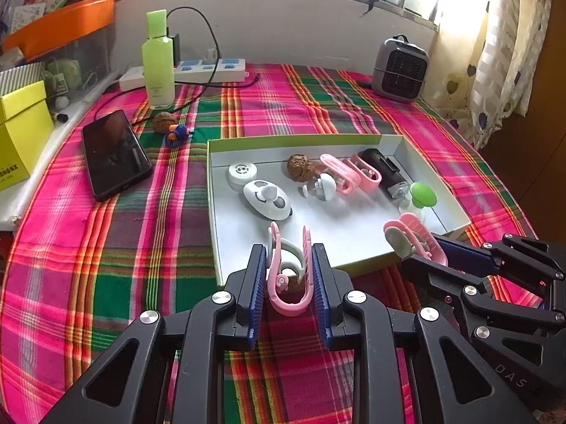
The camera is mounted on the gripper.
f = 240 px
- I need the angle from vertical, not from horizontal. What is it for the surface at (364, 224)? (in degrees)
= 90
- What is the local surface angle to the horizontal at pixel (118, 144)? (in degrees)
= 3
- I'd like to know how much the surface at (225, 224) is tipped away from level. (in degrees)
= 1
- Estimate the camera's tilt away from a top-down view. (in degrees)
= 38
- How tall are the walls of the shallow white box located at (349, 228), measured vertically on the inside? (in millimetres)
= 32
